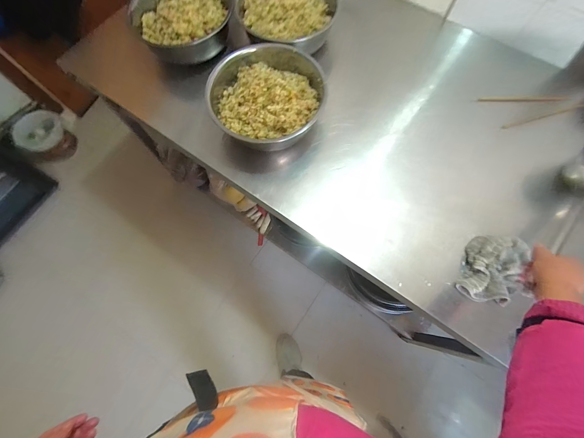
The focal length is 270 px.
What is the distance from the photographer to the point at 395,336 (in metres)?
1.290

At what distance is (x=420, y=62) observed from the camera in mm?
907

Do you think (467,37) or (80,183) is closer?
(467,37)

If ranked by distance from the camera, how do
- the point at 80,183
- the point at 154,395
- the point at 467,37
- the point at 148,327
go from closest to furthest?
1. the point at 467,37
2. the point at 154,395
3. the point at 148,327
4. the point at 80,183

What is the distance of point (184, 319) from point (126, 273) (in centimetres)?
47.8

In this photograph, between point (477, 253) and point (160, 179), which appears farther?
point (160, 179)

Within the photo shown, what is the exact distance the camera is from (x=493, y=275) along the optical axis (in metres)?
0.564

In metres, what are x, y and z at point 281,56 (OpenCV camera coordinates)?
(-0.028, -0.448, 0.754)

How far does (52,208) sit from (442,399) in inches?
88.30

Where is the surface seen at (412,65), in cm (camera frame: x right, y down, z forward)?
(40.3, -51.5, 92.1)

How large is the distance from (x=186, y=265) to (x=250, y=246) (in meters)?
0.389

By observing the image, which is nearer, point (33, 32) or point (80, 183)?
point (33, 32)

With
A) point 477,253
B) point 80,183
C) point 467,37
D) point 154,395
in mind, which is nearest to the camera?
point 477,253

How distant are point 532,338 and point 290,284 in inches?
43.64

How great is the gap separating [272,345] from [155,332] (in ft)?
2.005

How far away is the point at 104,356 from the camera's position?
1407 mm

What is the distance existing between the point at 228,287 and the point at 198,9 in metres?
1.150

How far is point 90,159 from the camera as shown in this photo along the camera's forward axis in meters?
1.614

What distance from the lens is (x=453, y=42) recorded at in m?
0.839

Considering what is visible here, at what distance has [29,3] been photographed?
1208mm

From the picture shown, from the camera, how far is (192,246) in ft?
4.924

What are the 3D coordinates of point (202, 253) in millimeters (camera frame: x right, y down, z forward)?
(-484, 189, 1480)

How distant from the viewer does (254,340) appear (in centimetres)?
135.2
